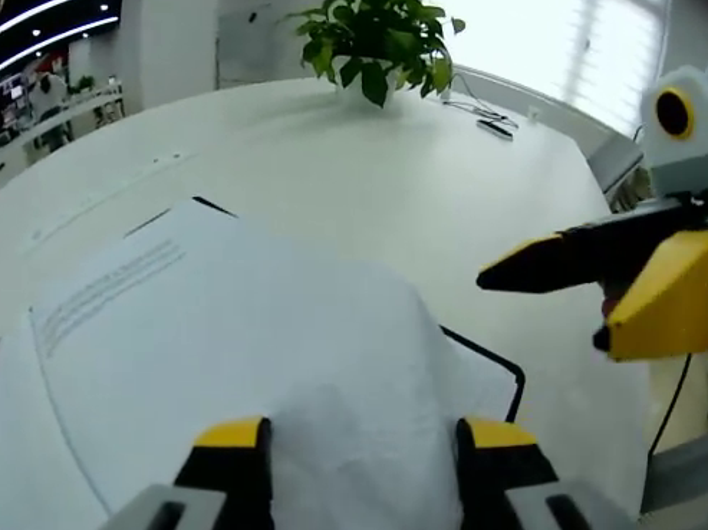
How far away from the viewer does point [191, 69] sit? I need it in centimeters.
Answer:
Point [191, 69] sits about 199.5 centimeters away.
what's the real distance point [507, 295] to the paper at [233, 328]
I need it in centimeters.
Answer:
Looks like 19.2 centimeters.
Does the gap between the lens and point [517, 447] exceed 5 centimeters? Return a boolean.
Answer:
True
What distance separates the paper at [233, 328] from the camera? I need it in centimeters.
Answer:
Roughly 15.4 centimeters from the viewpoint.
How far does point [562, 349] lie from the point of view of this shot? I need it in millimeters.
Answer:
The depth is 172 millimeters.
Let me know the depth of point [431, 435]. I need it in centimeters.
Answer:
Somewhere near 11.0 centimeters.
